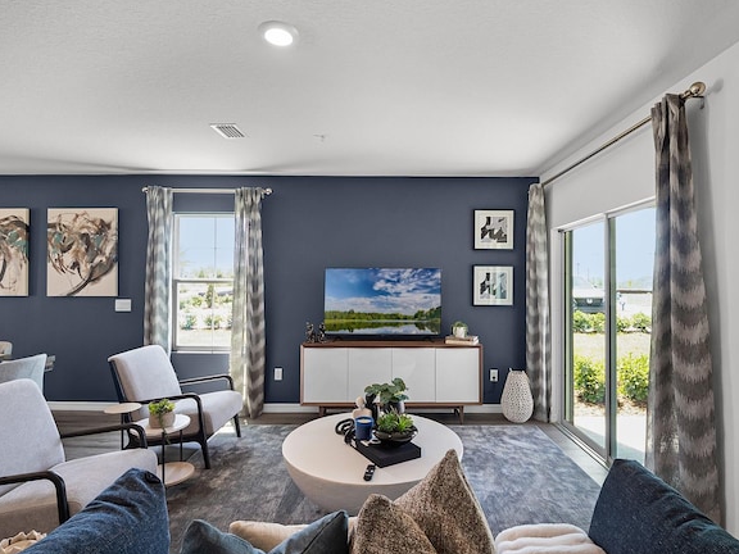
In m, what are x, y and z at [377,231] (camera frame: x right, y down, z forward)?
(0.10, -0.51, 4.41)

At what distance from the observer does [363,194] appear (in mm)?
4404

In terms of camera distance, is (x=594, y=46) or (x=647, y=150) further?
(x=647, y=150)

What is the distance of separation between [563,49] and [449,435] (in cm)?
226

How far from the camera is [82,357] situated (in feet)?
14.8

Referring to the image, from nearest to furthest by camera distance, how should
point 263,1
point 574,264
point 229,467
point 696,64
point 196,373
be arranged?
point 263,1
point 696,64
point 229,467
point 574,264
point 196,373

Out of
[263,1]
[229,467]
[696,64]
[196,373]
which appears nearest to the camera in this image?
[263,1]

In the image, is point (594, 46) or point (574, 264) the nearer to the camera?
point (594, 46)

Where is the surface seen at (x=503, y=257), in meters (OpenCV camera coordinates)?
(1.50, -0.22, 4.35)

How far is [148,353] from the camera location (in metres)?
3.40

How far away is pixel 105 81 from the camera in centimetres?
235

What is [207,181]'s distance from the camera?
4.46 m

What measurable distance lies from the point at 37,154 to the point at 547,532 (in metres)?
4.86

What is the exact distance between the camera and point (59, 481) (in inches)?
71.5

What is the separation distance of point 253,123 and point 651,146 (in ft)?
8.90

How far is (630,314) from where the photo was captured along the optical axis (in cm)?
278

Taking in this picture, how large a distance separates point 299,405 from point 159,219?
8.21 feet

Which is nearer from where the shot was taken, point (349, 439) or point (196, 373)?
point (349, 439)

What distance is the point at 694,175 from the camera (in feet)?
6.67

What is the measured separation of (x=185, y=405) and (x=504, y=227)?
140 inches

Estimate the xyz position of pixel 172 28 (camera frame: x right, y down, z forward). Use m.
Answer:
(-0.90, -1.14, 1.84)

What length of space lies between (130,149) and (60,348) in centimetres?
249

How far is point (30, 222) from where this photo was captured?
455 cm
